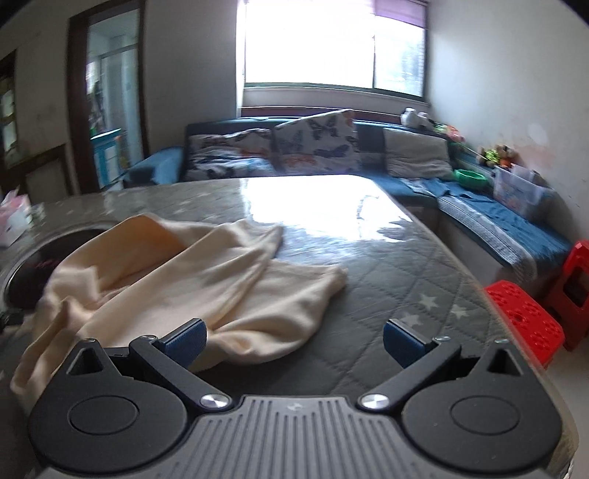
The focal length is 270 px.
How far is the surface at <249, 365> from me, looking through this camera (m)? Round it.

0.19 metres

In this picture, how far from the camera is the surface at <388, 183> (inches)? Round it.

63 inches

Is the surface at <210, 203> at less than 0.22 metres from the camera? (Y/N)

N

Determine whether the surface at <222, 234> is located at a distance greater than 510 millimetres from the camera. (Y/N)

N

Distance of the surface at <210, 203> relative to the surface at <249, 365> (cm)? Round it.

33 centimetres

